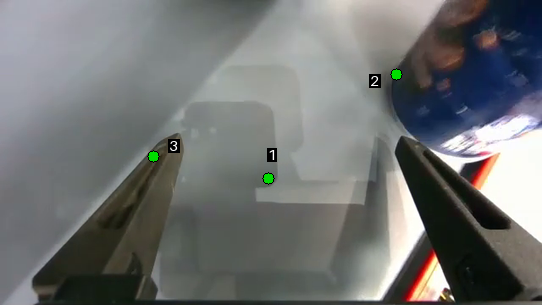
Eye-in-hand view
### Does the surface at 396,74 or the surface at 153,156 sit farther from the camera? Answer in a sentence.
It's the surface at 396,74.

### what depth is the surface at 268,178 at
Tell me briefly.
Maybe 14.2 cm.

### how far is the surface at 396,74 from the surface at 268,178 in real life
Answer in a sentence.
I'd say 8.5 cm.

